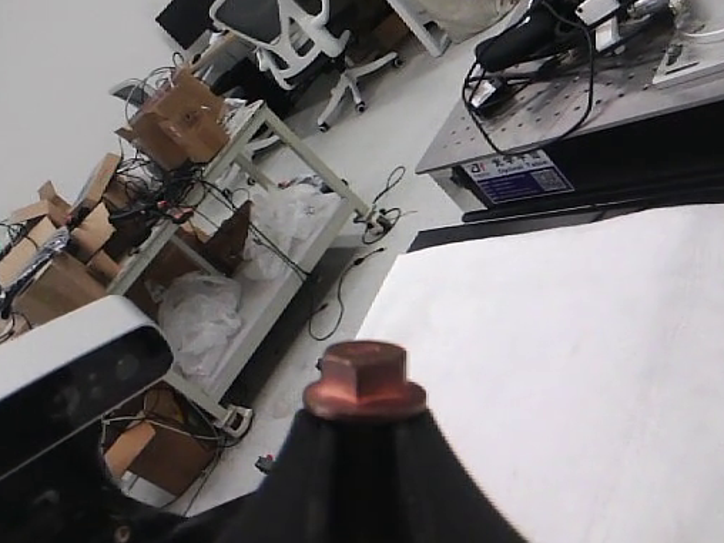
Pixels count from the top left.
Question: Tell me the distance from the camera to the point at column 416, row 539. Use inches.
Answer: about 3.5 inches

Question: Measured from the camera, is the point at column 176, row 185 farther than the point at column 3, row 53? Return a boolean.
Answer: false

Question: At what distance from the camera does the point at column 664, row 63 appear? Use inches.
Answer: about 23.7 inches

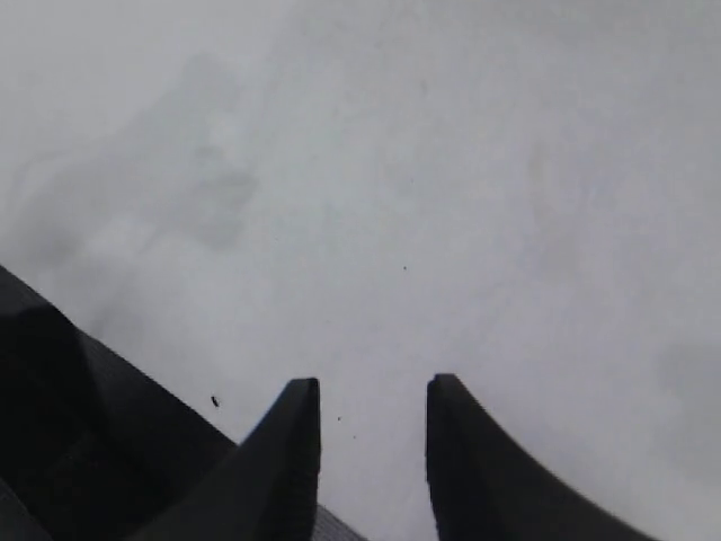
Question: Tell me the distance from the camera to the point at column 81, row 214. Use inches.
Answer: about 17.8 inches

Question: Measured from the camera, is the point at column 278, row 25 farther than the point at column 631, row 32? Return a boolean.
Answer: true

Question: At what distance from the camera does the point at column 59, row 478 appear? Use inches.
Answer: about 15.0 inches

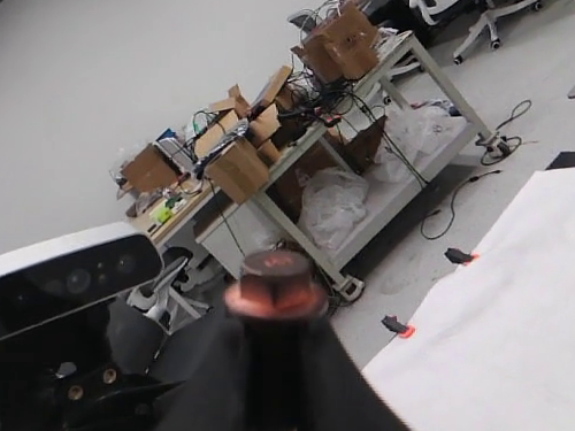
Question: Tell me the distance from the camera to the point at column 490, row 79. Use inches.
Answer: about 127.6 inches

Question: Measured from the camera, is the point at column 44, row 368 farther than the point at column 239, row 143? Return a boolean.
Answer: false

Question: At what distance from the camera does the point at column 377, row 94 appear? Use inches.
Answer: about 137.2 inches

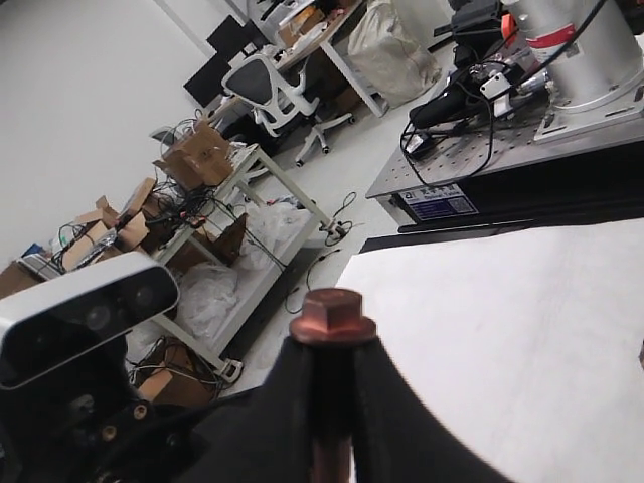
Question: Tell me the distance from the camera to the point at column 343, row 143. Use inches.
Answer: about 149.1 inches

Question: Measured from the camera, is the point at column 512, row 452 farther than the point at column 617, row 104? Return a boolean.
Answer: false

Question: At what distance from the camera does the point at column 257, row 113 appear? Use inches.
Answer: about 147.6 inches

